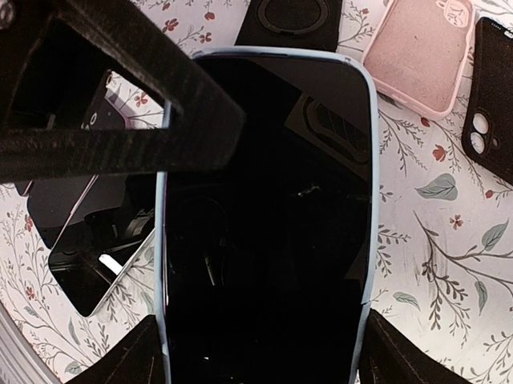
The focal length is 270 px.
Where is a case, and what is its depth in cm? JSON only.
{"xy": [415, 55], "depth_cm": 16.9}
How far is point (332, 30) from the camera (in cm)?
17.6
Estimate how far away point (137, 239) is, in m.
0.185
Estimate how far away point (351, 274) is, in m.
0.085
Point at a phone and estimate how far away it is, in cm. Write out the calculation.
Pixel: (266, 239)
Opposite edges: (155, 215), (376, 215)
Size in pixels = 376 - 155 = 221 px
Physical size ≈ 7.5 cm
Distance from the camera = focal length × physical size / size in pixels = 270 × 7.5 / 221 = 9.2 cm
